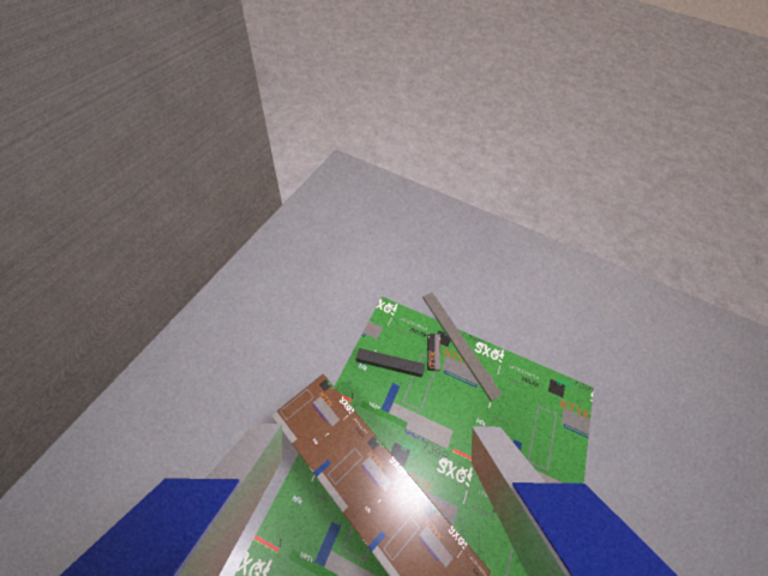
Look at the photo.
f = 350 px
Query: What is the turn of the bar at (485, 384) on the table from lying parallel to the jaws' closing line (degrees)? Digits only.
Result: 61
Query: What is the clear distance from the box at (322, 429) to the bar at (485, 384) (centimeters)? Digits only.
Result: 15
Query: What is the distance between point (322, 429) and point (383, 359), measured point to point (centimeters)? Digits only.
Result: 14
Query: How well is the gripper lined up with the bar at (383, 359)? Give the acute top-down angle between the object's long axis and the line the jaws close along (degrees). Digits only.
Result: 12
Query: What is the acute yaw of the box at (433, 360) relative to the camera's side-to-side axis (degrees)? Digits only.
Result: 86
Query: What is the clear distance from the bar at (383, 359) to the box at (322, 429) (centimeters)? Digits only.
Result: 6
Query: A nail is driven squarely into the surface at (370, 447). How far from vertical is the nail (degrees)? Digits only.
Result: 0
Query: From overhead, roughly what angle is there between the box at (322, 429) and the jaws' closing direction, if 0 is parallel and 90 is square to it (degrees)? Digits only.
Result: 46
